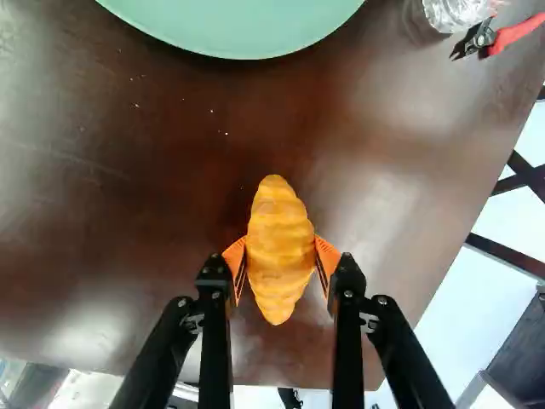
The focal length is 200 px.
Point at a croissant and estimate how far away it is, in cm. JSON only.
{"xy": [281, 250], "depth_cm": 16.2}
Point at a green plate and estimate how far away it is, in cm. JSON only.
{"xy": [226, 29], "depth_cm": 14.5}
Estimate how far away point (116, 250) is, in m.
0.177
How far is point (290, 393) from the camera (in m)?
1.330
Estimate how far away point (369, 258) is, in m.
0.237
